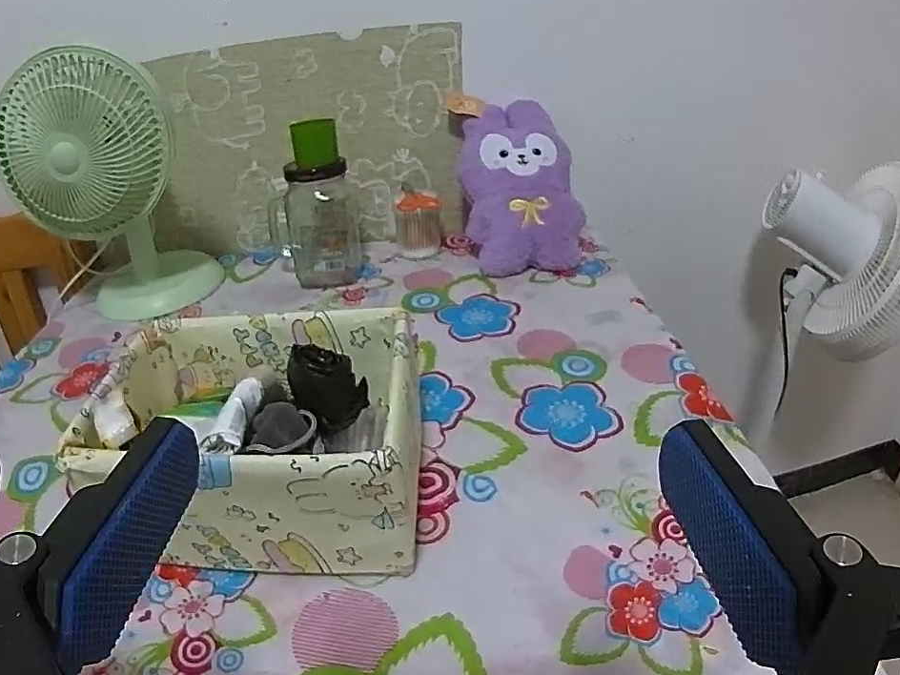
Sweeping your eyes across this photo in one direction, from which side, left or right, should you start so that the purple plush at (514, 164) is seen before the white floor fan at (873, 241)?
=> Left
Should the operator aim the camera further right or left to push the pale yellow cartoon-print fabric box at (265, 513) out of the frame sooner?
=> Right
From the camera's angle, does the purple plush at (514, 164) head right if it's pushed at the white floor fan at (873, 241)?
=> Yes
